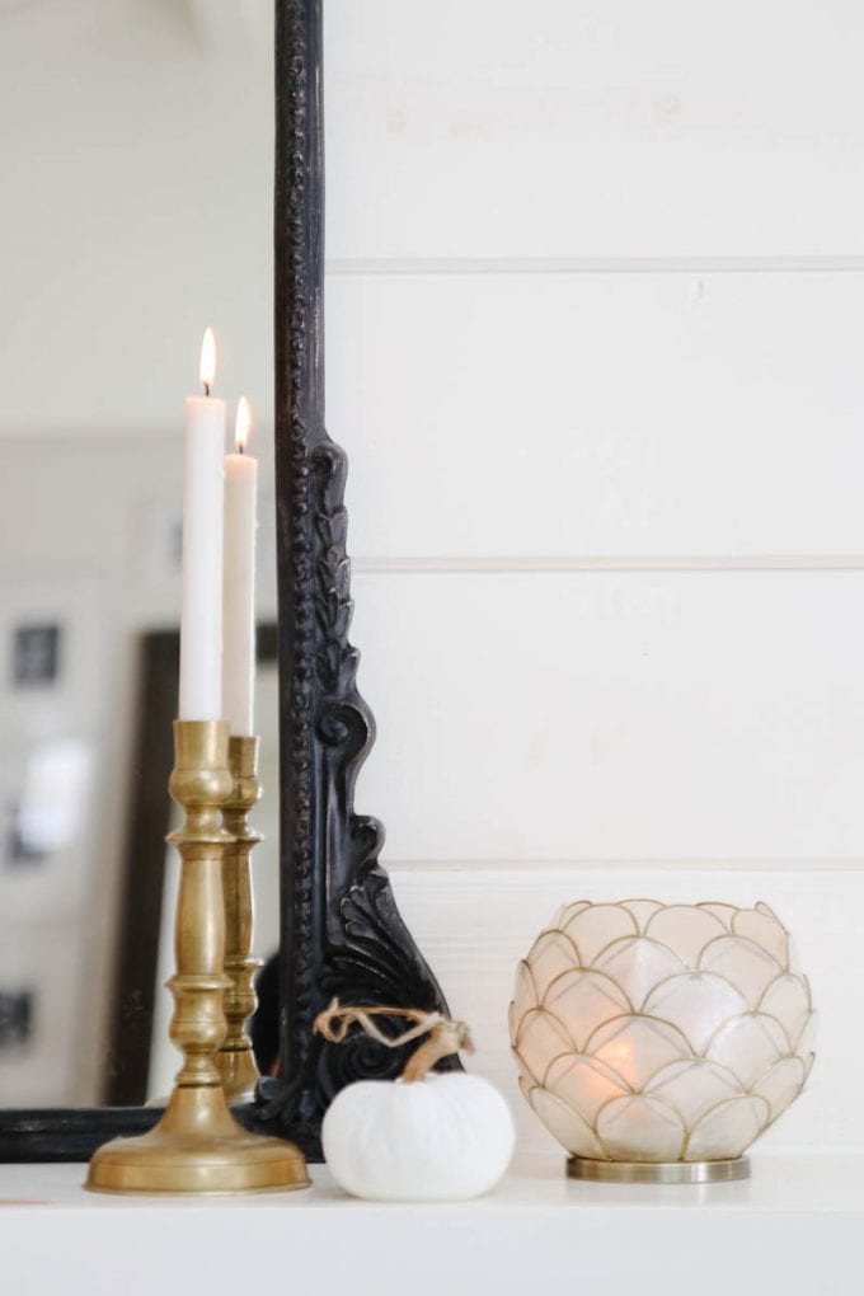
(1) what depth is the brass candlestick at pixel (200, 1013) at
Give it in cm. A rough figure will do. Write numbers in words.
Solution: One hundred thirty-three centimetres.
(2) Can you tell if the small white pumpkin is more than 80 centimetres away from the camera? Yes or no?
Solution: Yes.
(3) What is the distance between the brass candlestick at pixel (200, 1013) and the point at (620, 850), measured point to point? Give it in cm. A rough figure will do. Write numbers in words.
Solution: Twenty-nine centimetres.
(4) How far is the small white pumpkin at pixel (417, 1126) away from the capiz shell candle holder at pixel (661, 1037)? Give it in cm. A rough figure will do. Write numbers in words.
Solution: Fourteen centimetres.
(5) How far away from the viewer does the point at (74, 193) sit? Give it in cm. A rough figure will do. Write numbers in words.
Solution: One hundred fifty-one centimetres.
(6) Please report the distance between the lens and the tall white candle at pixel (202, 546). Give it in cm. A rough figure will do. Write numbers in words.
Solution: One hundred thirty-four centimetres.
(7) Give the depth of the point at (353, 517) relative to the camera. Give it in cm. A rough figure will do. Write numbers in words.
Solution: One hundred fifty-one centimetres.
